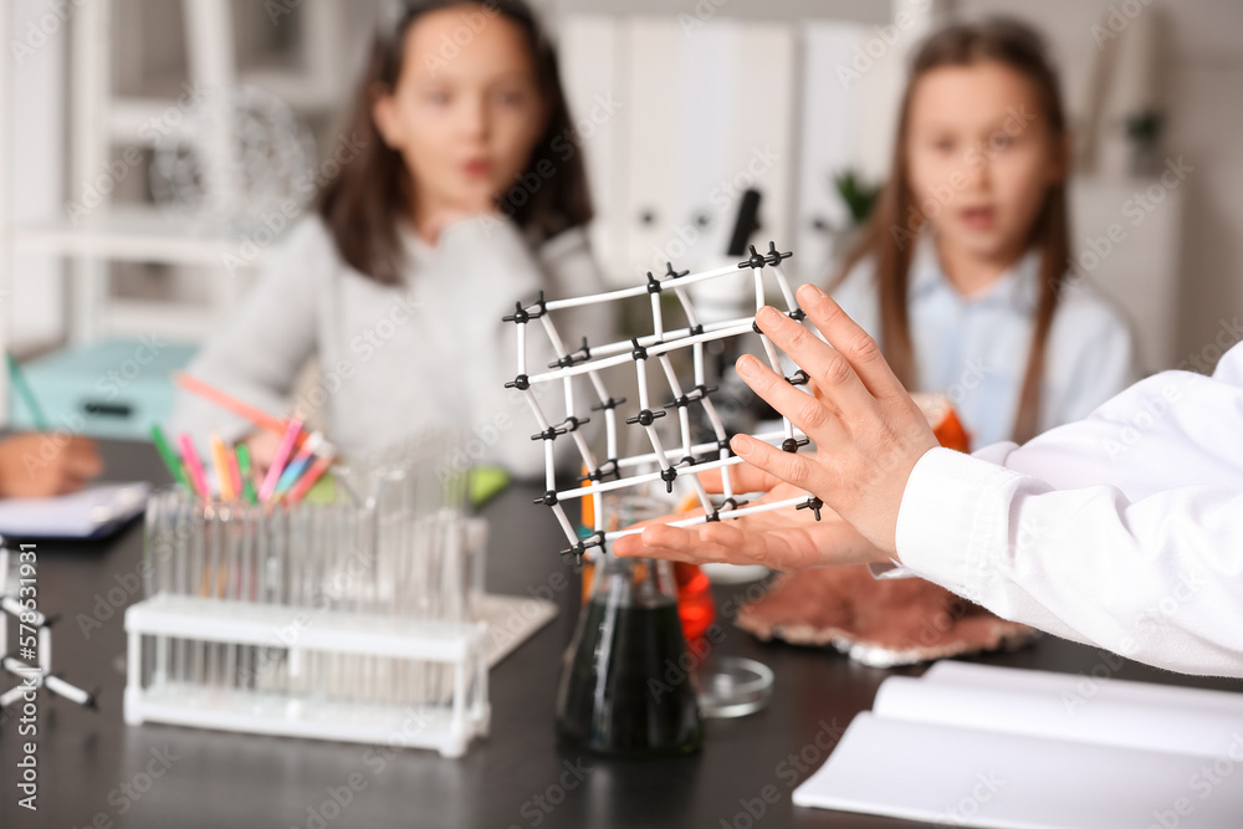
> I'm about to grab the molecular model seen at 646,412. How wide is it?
Something like 192mm.
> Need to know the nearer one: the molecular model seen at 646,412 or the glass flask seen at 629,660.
The molecular model is nearer the lens.
